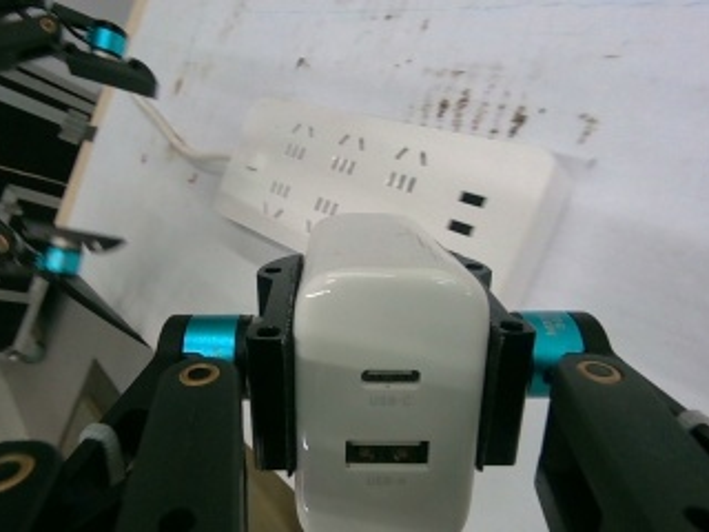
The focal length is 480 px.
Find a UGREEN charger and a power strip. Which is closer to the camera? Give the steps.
UGREEN charger: at (393, 302), depth ≈ 7.4 cm
Power strip: at (324, 160), depth ≈ 28.3 cm
Compare the depths: 7.4 < 28.3
Closer: UGREEN charger
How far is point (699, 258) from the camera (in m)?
0.185
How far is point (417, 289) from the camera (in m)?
0.074
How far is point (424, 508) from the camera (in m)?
0.084
